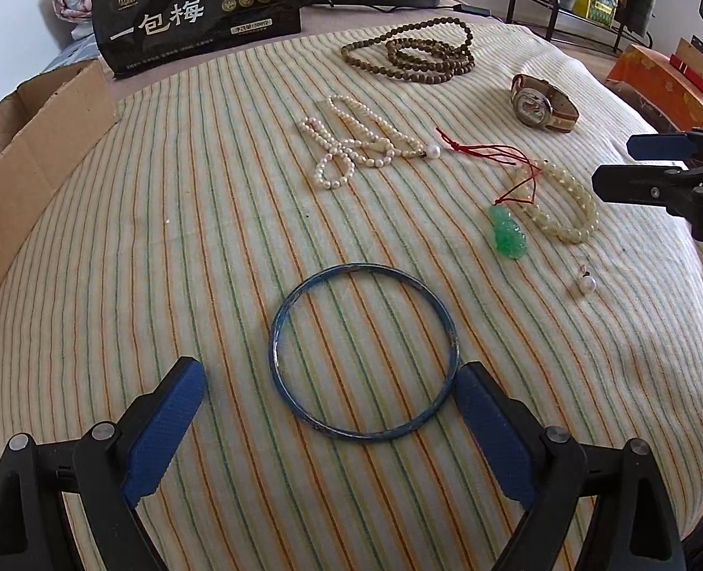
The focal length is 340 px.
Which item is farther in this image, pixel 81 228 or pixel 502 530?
pixel 81 228

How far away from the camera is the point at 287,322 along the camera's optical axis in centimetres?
12.6

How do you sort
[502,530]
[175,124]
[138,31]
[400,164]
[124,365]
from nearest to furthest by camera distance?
[502,530]
[124,365]
[400,164]
[175,124]
[138,31]

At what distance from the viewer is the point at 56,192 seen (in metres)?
0.165

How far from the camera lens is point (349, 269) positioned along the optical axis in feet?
0.449

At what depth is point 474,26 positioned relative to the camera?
12.73 inches

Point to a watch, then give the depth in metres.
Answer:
(542, 102), 0.188 metres

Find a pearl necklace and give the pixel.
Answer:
(357, 140)

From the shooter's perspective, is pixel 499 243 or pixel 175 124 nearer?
pixel 499 243

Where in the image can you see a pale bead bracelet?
(565, 205)

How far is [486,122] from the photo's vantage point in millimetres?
199

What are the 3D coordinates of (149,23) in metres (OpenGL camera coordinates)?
(-0.215, 0.285, -0.230)

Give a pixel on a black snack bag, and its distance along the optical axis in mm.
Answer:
(199, 4), 237 mm

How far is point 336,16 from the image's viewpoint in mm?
335

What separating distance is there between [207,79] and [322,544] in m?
0.323

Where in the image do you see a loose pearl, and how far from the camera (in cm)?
[586, 284], 13.4 cm

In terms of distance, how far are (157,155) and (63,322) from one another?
12.0 cm

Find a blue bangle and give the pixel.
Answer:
(363,352)

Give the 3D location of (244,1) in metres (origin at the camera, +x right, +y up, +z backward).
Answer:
(-0.108, 0.303, -0.248)

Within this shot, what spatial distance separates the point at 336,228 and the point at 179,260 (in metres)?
0.073

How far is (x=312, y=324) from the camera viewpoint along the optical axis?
4.97 inches

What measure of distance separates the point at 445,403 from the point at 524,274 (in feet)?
0.234

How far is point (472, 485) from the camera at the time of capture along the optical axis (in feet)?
0.319
